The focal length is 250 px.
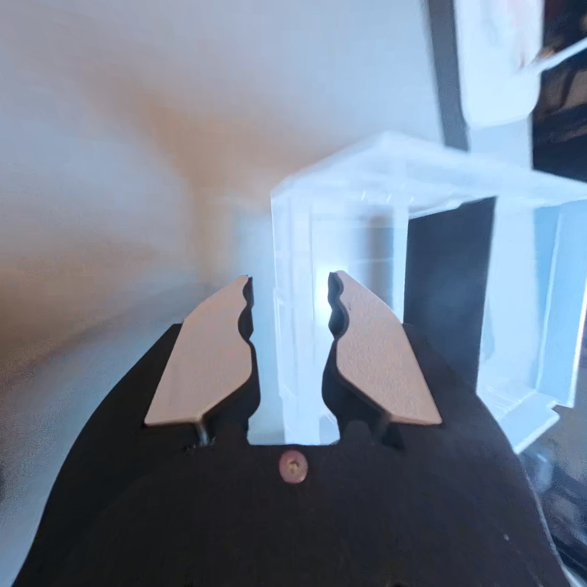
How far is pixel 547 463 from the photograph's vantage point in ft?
1.395

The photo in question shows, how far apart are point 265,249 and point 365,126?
0.143m

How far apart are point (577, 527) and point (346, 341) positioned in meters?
4.602

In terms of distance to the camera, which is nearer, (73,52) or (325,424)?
(73,52)

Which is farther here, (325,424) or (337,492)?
(325,424)

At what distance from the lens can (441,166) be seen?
122 millimetres

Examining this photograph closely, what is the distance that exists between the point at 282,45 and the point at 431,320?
252mm

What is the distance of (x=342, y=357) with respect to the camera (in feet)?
0.258

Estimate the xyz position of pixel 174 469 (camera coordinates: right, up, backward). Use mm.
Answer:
(-24, -35, -49)

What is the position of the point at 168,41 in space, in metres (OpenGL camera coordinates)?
(-0.073, 0.147, -0.144)

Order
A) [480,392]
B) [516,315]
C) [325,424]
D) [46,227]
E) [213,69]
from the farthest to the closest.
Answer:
[516,315] → [480,392] → [325,424] → [213,69] → [46,227]

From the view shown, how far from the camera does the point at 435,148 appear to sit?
11.2 cm

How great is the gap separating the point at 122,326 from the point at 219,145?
0.133m

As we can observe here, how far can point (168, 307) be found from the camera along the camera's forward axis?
0.539 feet

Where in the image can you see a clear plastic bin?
(374, 197)

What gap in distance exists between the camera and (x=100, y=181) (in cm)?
13.9

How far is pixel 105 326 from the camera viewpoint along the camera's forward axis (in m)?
0.150

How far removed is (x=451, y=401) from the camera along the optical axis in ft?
0.215
